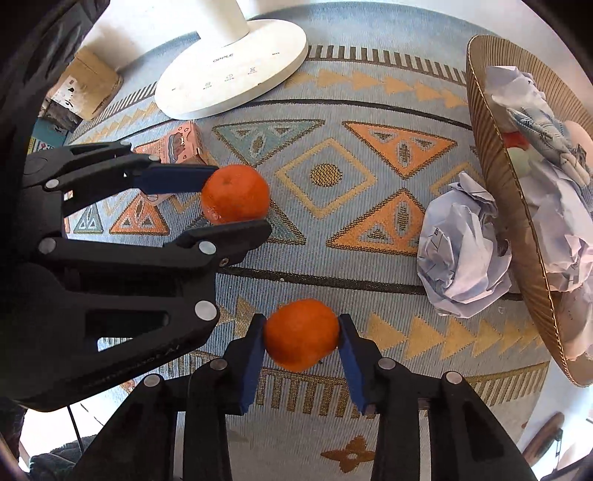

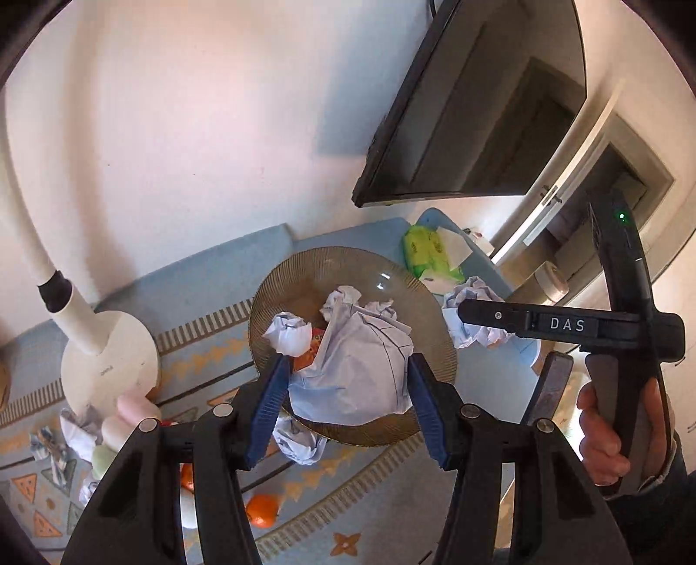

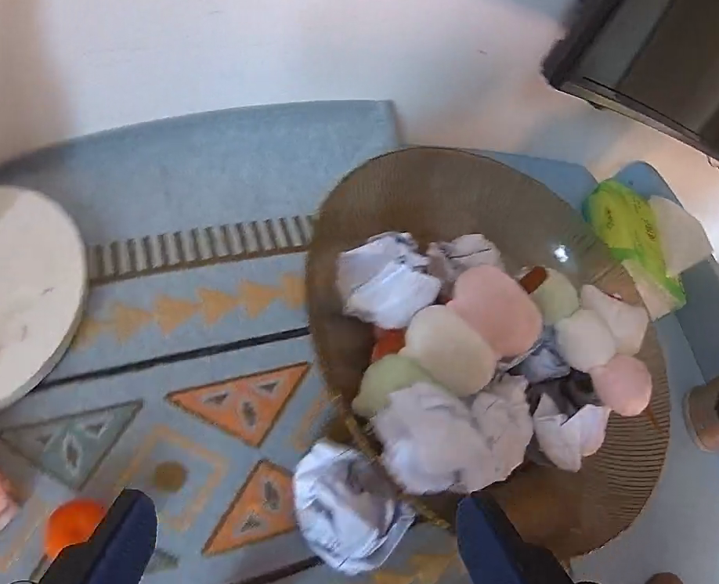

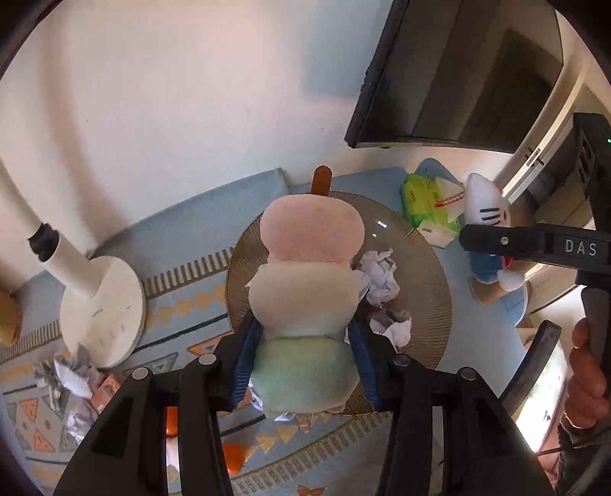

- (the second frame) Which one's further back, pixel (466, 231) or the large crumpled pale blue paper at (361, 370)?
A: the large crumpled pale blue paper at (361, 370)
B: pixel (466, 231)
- B
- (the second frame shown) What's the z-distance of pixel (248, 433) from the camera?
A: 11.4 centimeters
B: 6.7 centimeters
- B
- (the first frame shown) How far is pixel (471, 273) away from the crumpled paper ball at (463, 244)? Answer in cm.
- 1.2 centimeters
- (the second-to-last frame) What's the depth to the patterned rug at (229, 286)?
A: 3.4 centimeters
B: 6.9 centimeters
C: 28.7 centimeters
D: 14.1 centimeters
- C
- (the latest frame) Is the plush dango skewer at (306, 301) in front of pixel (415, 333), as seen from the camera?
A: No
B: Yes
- B
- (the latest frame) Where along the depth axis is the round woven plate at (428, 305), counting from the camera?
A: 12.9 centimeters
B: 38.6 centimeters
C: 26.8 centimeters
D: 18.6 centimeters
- C
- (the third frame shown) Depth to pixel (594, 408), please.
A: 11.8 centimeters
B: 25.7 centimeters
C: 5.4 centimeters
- B
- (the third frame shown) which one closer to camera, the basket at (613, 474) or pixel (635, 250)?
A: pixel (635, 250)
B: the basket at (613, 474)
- B
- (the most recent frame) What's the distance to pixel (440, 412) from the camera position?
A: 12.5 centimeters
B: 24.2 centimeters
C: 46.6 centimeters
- B
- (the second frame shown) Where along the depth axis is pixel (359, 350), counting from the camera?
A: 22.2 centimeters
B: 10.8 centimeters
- B
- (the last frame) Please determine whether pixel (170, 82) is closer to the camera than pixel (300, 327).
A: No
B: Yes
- A
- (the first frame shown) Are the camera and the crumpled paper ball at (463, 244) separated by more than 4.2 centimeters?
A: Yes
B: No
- A
